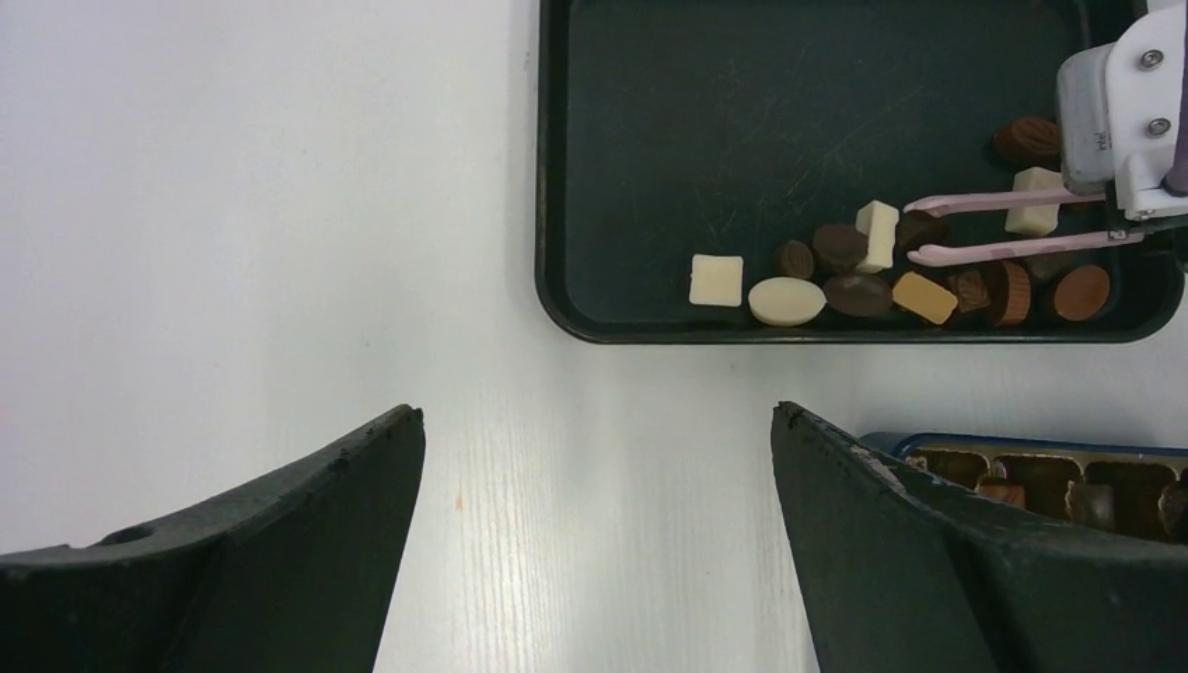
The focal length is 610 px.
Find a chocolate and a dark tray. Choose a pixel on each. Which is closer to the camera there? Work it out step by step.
Chocolate: pixel (855, 290), depth ≈ 32.0 cm
Dark tray: pixel (744, 115), depth ≈ 35.7 cm
Compare the depths: 32.0 < 35.7
Answer: chocolate
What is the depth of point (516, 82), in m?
0.364
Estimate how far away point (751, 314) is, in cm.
33.7
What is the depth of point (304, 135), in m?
0.361
